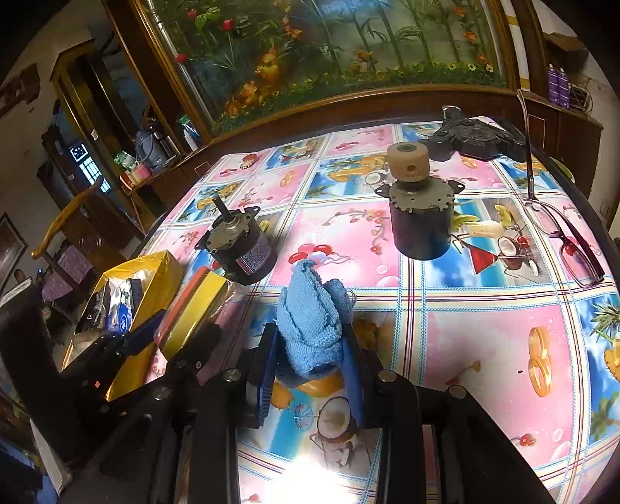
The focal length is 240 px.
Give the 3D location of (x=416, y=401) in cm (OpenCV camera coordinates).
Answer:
(3.5, 4.2, 6.0)

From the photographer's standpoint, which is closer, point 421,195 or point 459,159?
point 421,195

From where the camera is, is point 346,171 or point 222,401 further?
point 346,171

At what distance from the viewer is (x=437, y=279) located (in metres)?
0.18

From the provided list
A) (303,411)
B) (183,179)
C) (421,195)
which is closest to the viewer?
(303,411)

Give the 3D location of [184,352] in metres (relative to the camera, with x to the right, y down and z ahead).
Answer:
(-0.079, 0.055, 0.134)

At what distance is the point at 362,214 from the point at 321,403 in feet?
0.66

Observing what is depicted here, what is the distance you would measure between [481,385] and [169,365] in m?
0.20

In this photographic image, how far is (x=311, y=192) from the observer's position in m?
0.34

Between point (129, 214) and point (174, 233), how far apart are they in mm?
2126

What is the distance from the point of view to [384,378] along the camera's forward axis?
0.07 metres

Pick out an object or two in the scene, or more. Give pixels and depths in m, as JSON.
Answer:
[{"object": "crumpled blue knitted cloth", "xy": [310, 322], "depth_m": 0.106}, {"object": "sponge pack", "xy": [194, 310], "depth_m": 0.165}]

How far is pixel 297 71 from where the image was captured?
3.025 feet

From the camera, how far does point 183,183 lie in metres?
1.40

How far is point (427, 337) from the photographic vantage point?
0.15m

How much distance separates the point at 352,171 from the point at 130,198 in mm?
2206

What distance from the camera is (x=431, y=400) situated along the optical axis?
65 millimetres

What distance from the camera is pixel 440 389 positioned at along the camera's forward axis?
0.406ft
